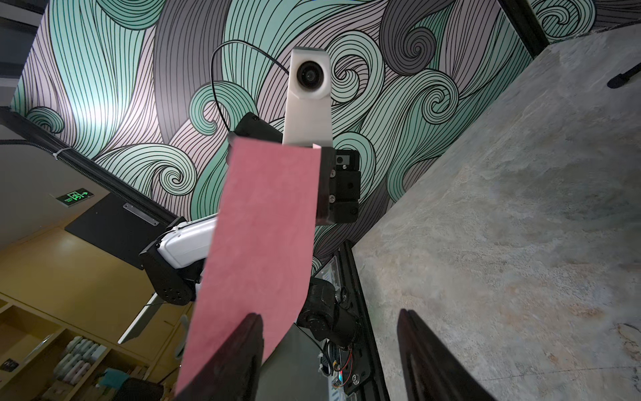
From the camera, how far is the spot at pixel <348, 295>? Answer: approximately 57.2 centimetres
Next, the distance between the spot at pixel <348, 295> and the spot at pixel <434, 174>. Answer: approximately 37.5 centimetres
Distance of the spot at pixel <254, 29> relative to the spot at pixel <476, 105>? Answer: approximately 63.4 centimetres
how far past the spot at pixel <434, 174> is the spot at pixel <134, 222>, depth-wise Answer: approximately 13.5 centimetres
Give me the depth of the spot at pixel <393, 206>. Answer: approximately 67.6 centimetres
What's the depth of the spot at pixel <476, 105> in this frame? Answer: approximately 65.2 centimetres
